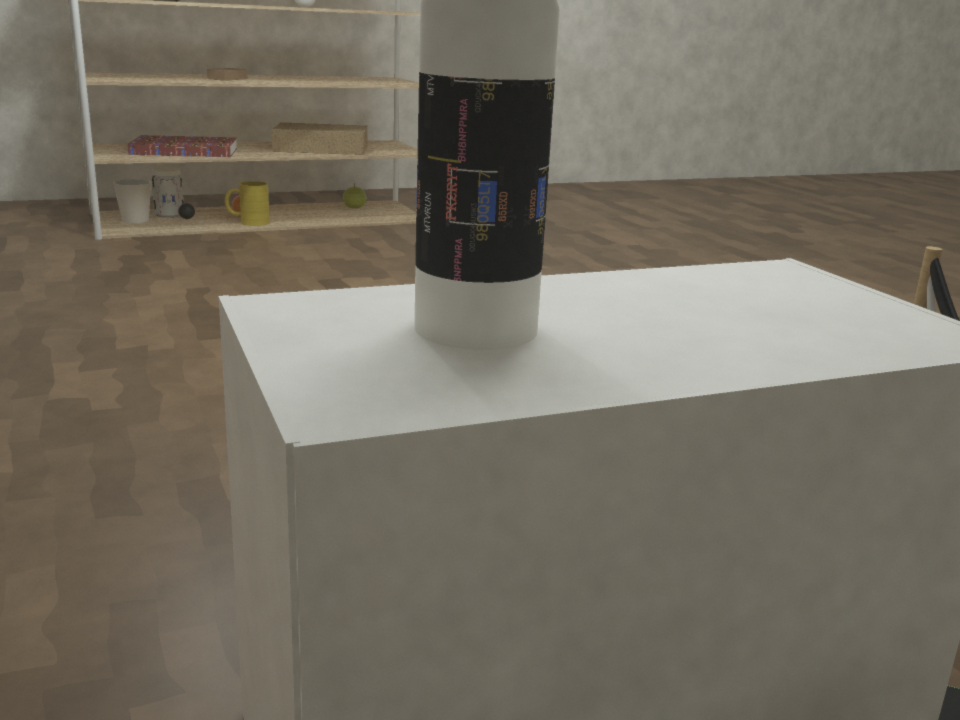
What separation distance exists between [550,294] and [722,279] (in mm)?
148

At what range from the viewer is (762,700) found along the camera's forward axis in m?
0.591

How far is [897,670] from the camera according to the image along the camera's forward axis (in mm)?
634

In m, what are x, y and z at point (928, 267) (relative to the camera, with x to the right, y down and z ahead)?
(0.561, -0.116, 1.161)

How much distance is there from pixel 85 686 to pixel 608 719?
0.448m

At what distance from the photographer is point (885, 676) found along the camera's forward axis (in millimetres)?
631

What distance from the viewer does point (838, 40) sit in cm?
337.1

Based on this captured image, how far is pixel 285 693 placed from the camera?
19.14 inches

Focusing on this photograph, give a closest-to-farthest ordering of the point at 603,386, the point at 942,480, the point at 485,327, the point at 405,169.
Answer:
the point at 603,386 < the point at 485,327 < the point at 942,480 < the point at 405,169

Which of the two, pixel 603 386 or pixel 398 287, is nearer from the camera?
pixel 603 386

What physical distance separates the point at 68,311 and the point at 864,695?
1.441 meters

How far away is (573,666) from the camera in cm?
51.8

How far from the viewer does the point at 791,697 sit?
60.1 cm

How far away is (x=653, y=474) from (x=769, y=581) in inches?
4.93

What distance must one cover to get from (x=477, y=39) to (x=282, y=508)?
0.837 feet

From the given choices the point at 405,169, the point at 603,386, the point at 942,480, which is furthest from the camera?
the point at 405,169

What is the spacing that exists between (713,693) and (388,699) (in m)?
0.215

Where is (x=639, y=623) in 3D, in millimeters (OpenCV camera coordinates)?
(90, 149, 526)

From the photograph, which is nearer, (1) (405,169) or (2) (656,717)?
(2) (656,717)

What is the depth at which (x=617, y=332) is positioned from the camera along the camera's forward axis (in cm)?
57.6

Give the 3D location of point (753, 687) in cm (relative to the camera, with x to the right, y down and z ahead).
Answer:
(17.2, 20.6, 58.3)

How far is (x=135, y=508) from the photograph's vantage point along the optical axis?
1.015 m
